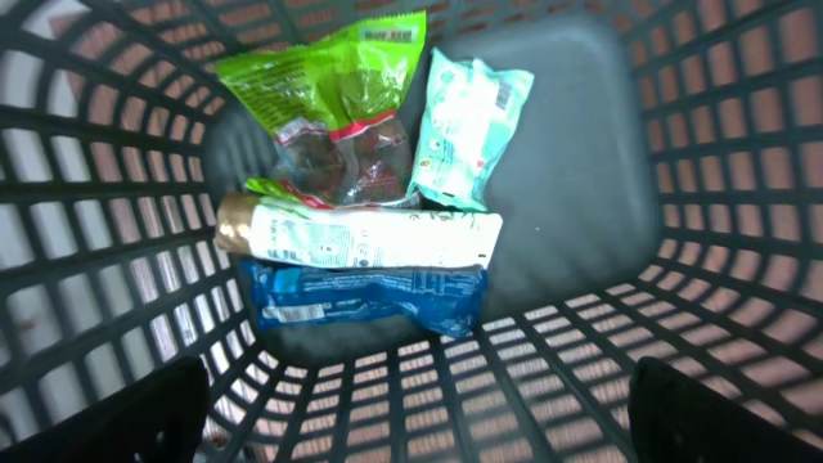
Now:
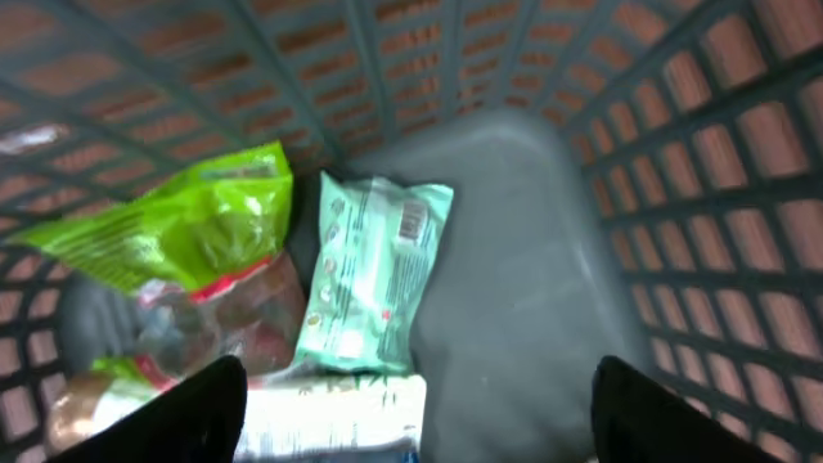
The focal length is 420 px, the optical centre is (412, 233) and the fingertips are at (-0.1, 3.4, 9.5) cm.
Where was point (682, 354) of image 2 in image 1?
[687, 213]
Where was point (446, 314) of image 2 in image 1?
[515, 176]
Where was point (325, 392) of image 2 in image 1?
[430, 219]
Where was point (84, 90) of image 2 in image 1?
out of view
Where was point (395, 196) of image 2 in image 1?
[490, 75]
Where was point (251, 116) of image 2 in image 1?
out of view
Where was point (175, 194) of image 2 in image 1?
[330, 47]
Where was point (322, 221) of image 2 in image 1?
[430, 88]
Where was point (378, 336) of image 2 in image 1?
[473, 180]
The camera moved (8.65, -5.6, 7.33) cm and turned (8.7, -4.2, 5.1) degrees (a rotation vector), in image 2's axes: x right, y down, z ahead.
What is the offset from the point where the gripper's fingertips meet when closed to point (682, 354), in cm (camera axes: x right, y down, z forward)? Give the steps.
Same point in image 1: (687, 213)
Lens distortion: small
With the camera's turn undone = (687, 213) rotated by (-8.7, 4.2, -5.1) degrees = (733, 250)
Shift in y = 250 - 354 = -104 px
Pixels from centre = 250 - 233 = 17 px
Depth = (focal length · move down - pixels from centre · move ahead) / shift = (420 · (-5.6) - 17 · 7.33) / (-104) = (-2352 - 124.61) / (-104) = -2476.61 / (-104) = 23.8 cm
Right of the camera ≈ 15.5 cm
Down from the camera ≈ 7.0 cm
From the fingertips = (right, down, depth) - fingertips = (15.5, 7.0, 23.8) - (-0.1, 3.4, 9.5) = (15.6, 3.6, 14.3) cm
Would the fingertips close on that exact spot? no
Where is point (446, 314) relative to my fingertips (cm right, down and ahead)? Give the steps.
Same point in image 1: (515, 176)
Lens distortion: small
With the camera's turn undone = (515, 176) rotated by (-8.7, 4.2, -5.1) degrees = (544, 229)
Shift in x = 544 - 446 = 98 px
Pixels from centre = 544 - 412 = 132 px
Depth = (focal length · move right - pixels from centre · move ahead) / shift = (420 · 8.65 - 132 · 7.33) / 98 = (3633 - 967.56) / 98 = 2665.44 / 98 = 27.2 cm
Right of the camera = (x - centre x) · depth / focal length = (446 - 412) · 27.2 / 420 = 2.2 cm
Down from the camera = (y - centre y) · depth / focal length = (314 - 233) · 27.2 / 420 = 5.2 cm
From the fingertips = (right, down, depth) - fingertips = (2.2, 5.2, 27.2) - (-0.1, 3.4, 9.5) = (2.3, 1.8, 17.7) cm
Would the fingertips close on that exact spot? no
